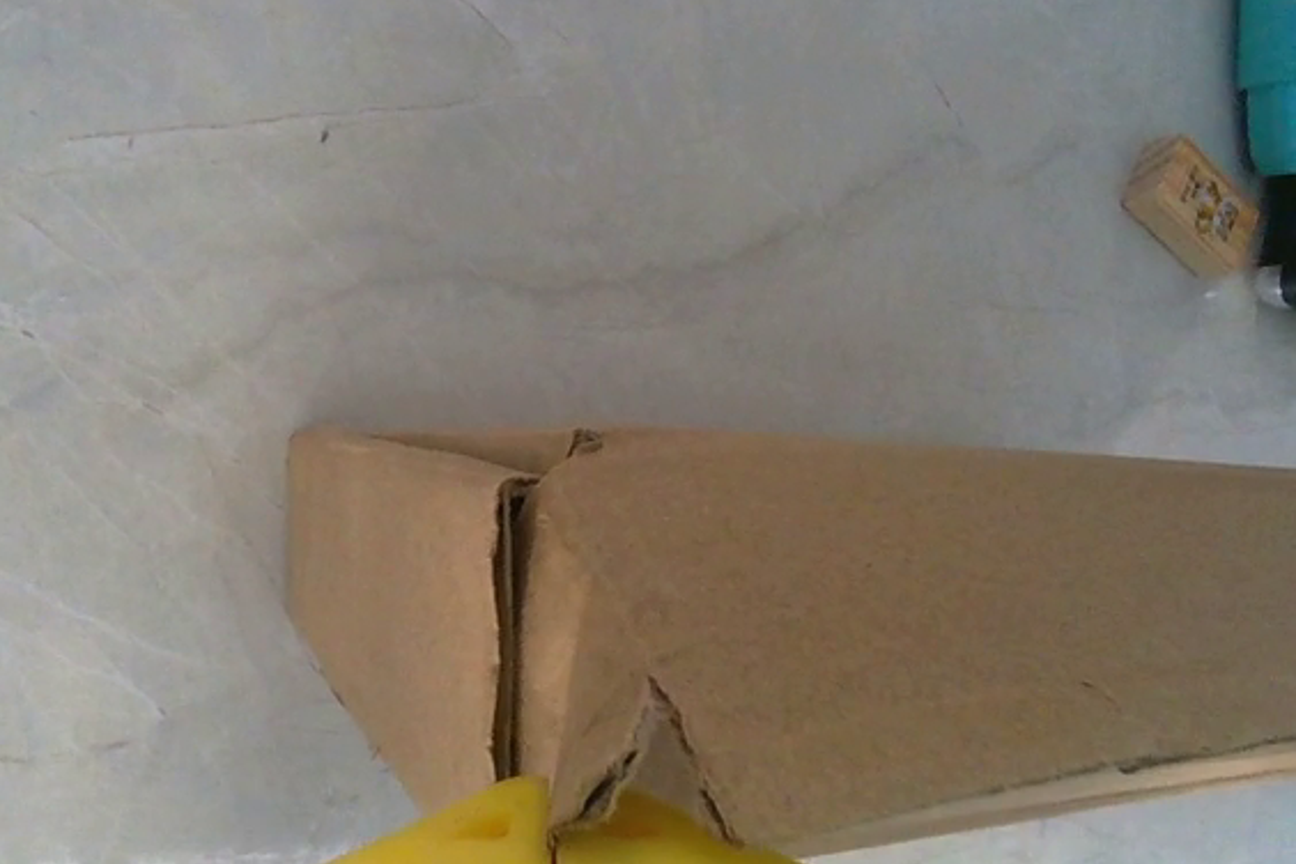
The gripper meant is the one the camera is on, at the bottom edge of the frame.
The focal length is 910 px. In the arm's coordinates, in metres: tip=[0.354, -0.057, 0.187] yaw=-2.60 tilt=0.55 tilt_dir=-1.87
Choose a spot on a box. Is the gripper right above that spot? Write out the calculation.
Box: at (1182, 198)
Where the gripper would land: (485, 761)
Error right in the picture ~ 0.336 m
Error up in the picture ~ 0.121 m
Picture right, in the arm's axes = (cos(yaw), sin(yaw)) = (cos(-2.60), sin(-2.60)) = (-0.857, -0.516)
Picture up, in the arm's axes = (-sin(yaw), cos(yaw)) = (0.516, -0.857)
Move = error right * picture right + error up * picture up = 0.336 * (-0.857, -0.516) + 0.121 * (0.516, -0.857) = (-0.226, -0.277) m
New position = tip + move = (0.354, -0.057) + (-0.226, -0.277) = (0.128, -0.334) m
Length of the move = sqrt((-0.226)**2 + (-0.277)**2) = 0.357 m
Lined up (within 0.02 m)? 0.357 >= 0.02, so no
